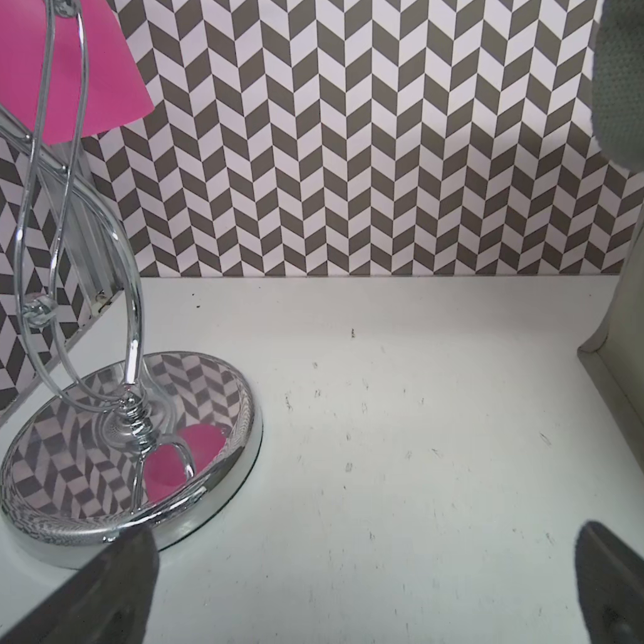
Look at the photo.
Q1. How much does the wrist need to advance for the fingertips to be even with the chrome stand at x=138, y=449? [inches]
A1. 5.4

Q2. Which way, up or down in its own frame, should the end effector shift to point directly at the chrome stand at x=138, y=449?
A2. down

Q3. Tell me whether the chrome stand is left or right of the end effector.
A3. left

